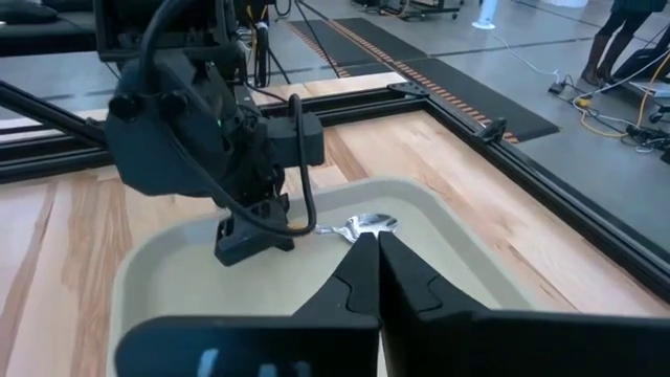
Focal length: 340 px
- Please tell me the depth of the surface at (347, 23) as seen from the camera. Roughly is fine. Don't use digits.
- Thirteen feet.
- Please tell me the depth of the surface at (522, 136) as seen from the camera. Roughly is fine. Don't use digits.
- Seven feet.
- Please tell me the depth of the surface at (506, 28) as seen from the camera. Roughly is fine. Don't use digits.
- Fourteen feet.
- Please tell me the depth of the surface at (568, 26) as seen from the camera. Roughly is fine. Don't use digits.
- Fifteen feet.
- Please tell me the depth of the surface at (540, 157) as seen from the camera. Roughly is fine. Don't use digits.
- Seven feet.
- I'm trying to tell which is farther from the camera, the surface at (571, 240) or the surface at (155, 182).
- The surface at (571, 240).
- In three-dimensional space, how far apart are the surface at (347, 23) and the surface at (571, 240)? Roughly is fine. Don't use digits.
- Fourteen feet.
